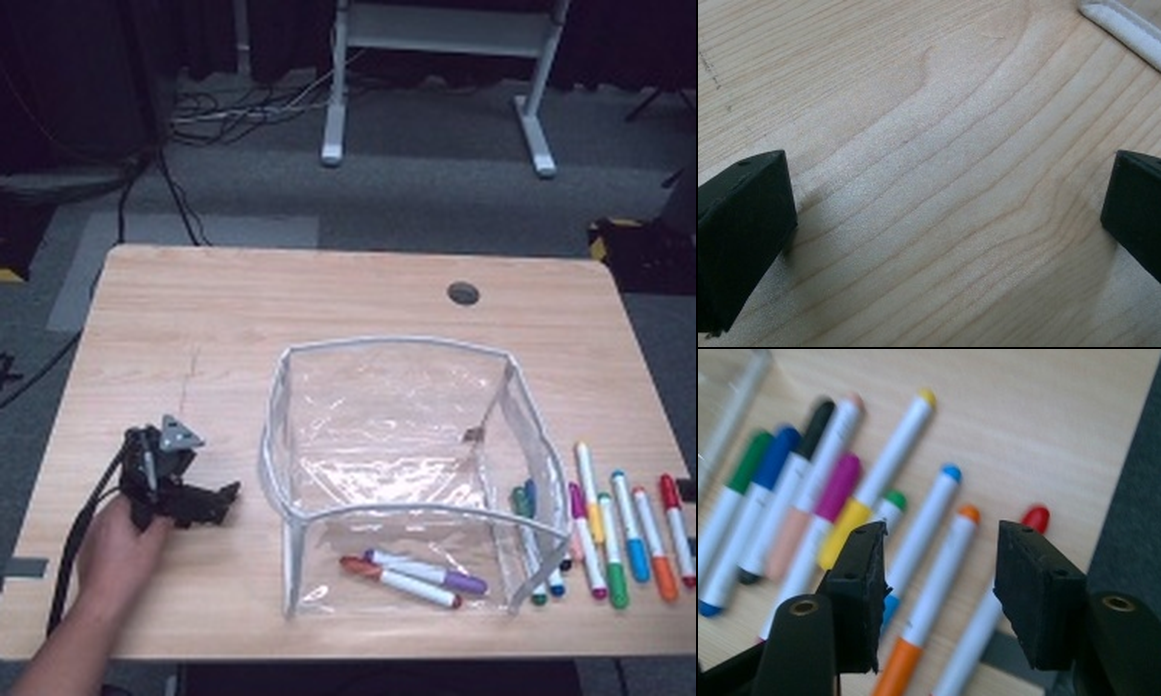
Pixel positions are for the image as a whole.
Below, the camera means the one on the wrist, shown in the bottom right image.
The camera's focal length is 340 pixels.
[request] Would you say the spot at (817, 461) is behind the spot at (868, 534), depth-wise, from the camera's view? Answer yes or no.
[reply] yes
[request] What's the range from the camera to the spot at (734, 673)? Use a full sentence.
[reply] The spot at (734, 673) sits 5.9 cm from the camera.
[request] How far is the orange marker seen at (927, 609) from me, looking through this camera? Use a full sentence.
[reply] Measured from the camera, the orange marker seen at (927, 609) is 20.0 cm away.
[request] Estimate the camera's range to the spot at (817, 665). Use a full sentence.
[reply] As far as I can tell, the spot at (817, 665) is 5.2 cm from the camera.
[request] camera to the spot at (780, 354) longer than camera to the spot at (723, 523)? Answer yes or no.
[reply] yes
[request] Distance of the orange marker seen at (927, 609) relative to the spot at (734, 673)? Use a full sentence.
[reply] As the crow flies, the spot at (734, 673) to the orange marker seen at (927, 609) is 14.7 cm.
